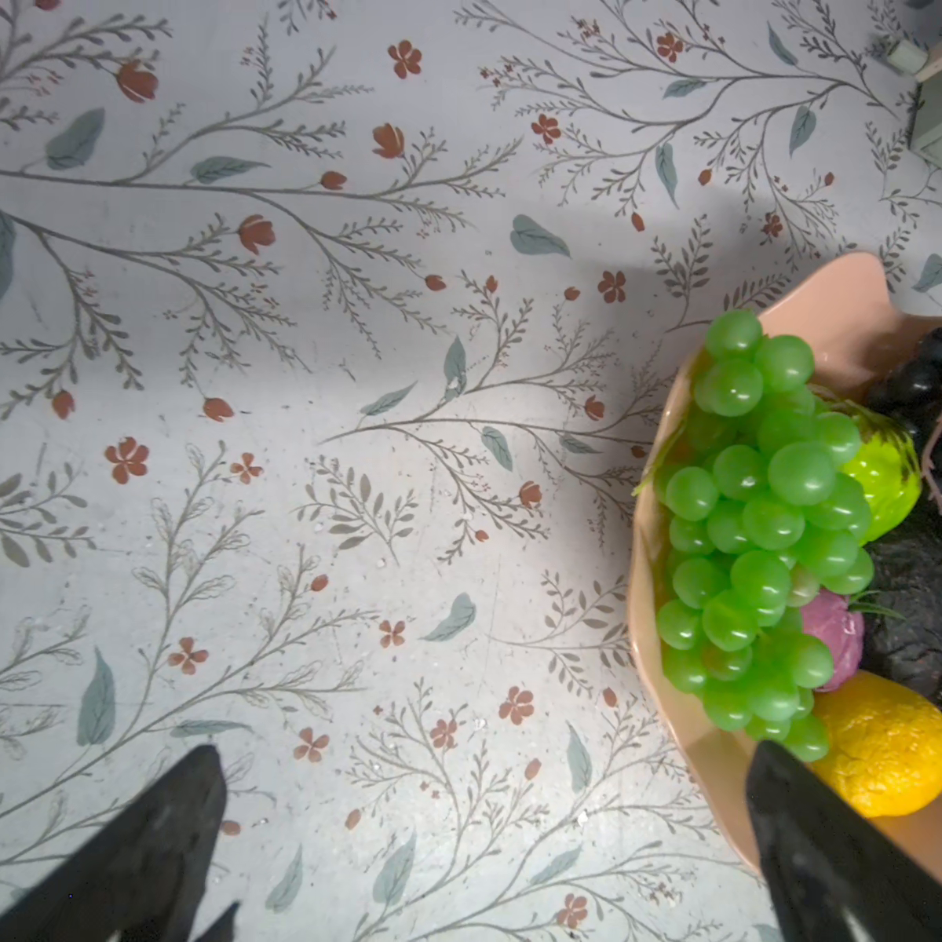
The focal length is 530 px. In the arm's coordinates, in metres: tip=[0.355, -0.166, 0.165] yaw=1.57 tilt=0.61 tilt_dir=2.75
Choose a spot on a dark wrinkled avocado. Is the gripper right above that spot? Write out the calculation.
Dark wrinkled avocado: at (914, 586)
Spot straight below the gripper: (397, 619)
Gap right in the picture ≈ 0.224 m
Gap up in the picture ≈ 0.013 m
Picture right, in the arm's axes = (cos(yaw), sin(yaw)) = (cos(1.57), sin(1.57)) = (0.001, 1.000)
Picture up, in the arm's axes = (-sin(yaw), cos(yaw)) = (-1.000, 0.001)
Move = gap right × picture right + gap up × picture up = 0.224 × (0.001, 1.000) + 0.013 × (-1.000, 0.001) = (-0.013, 0.224) m
Target = tip + move = (0.355, -0.166) + (-0.013, 0.224) = (0.342, 0.058) m
Distance to move = √((-0.013)² + 0.224²) = 0.224 m
Lined up (within 0.02 m)? 0.224 ≥ 0.02, so no
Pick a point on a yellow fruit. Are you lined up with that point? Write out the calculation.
Yellow fruit: at (892, 753)
Spot straight below the gripper: (397, 619)
Gap right in the picture ≈ 0.195 m
Gap up in the picture ≈ -0.049 m
Picture right, in the arm's axes = (cos(yaw), sin(yaw)) = (cos(1.57), sin(1.57)) = (0.001, 1.000)
Picture up, in the arm's axes = (-sin(yaw), cos(yaw)) = (-1.000, 0.001)
Move = gap right × picture right + gap up × picture up = 0.195 × (0.001, 1.000) + (-0.049) × (-1.000, 0.001) = (0.049, 0.195) m
Target = tip + move = (0.355, -0.166) + (0.049, 0.195) = (0.404, 0.029) m
Distance to move = √(0.049² + 0.195²) = 0.201 m
Lined up (within 0.02 m)? 0.201 ≥ 0.02, so no
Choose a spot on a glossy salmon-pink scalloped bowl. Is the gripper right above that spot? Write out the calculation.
Glossy salmon-pink scalloped bowl: at (840, 312)
Spot straight below the gripper: (397, 619)
Gap right in the picture ≈ 0.199 m
Gap up in the picture ≈ 0.132 m
Picture right, in the arm's axes = (cos(yaw), sin(yaw)) = (cos(1.57), sin(1.57)) = (0.001, 1.000)
Picture up, in the arm's axes = (-sin(yaw), cos(yaw)) = (-1.000, 0.001)
Move = gap right × picture right + gap up × picture up = 0.199 × (0.001, 1.000) + 0.132 × (-1.000, 0.001) = (-0.132, 0.199) m
Target = tip + move = (0.355, -0.166) + (-0.132, 0.199) = (0.223, 0.033) m
Distance to move = √((-0.132)² + 0.199²) = 0.239 m
Lined up (within 0.02 m)? 0.239 ≥ 0.02, so no
